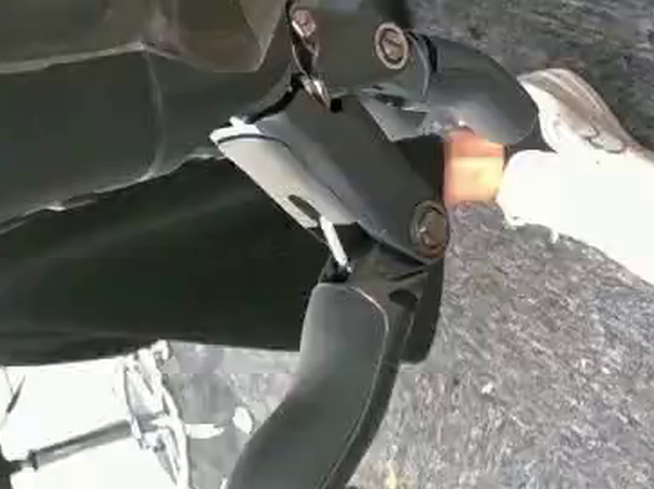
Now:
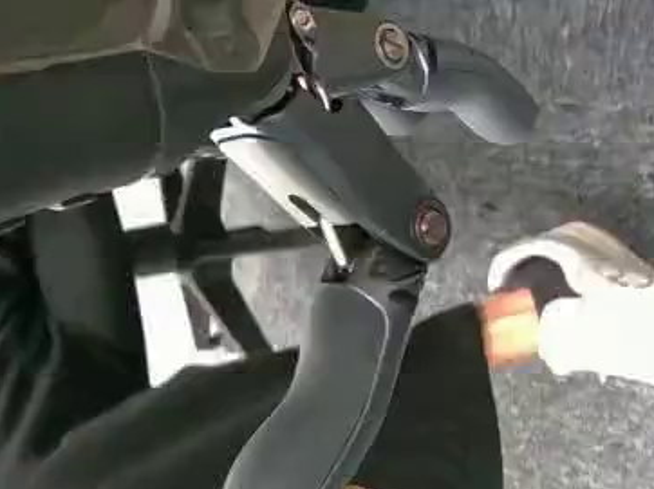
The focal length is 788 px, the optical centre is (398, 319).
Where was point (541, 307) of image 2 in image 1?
[509, 155]
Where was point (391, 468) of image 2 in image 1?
hidden
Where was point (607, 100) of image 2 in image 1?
out of view
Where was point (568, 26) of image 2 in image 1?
out of view
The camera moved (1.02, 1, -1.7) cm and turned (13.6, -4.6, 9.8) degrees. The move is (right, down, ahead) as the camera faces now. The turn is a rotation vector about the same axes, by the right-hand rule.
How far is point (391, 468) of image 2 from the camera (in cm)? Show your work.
In image 1: hidden, so can't triangulate
Depth by eye: about 51.8 cm
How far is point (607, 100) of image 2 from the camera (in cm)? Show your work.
In image 1: out of view, so can't triangulate
Depth by eye: about 69.7 cm
